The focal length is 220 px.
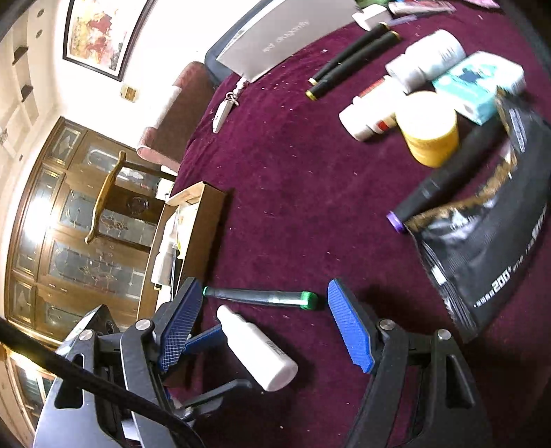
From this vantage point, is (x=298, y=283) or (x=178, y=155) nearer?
(x=298, y=283)

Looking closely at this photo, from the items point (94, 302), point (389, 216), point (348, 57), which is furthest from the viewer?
point (94, 302)

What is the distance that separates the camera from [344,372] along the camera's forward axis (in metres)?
0.11

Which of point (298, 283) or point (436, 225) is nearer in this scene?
point (436, 225)

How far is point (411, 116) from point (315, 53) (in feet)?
0.85

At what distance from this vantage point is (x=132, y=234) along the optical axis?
2.60m

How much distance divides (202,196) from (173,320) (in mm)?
214

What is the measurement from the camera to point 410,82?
0.12 metres

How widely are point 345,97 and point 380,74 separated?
0.05 metres

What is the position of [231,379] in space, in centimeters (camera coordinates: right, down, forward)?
(-4.3, 15.8, 17.4)

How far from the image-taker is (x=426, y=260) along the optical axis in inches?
3.45

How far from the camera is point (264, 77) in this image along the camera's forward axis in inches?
14.02

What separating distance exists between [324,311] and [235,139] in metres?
0.31

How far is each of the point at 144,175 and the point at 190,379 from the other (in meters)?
3.35

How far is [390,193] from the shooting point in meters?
0.13

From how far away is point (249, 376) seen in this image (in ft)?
0.53

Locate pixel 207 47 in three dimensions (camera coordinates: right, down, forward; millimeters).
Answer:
(-545, -1484, 1279)

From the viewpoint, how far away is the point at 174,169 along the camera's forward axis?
4.583 ft

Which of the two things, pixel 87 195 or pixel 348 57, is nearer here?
pixel 348 57

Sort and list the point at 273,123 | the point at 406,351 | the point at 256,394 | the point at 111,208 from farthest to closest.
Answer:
the point at 111,208
the point at 273,123
the point at 256,394
the point at 406,351

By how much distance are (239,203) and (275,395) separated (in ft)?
0.71

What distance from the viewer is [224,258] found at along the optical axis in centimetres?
25.0

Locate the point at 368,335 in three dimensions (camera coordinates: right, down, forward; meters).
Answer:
(0.037, 0.042, 0.069)
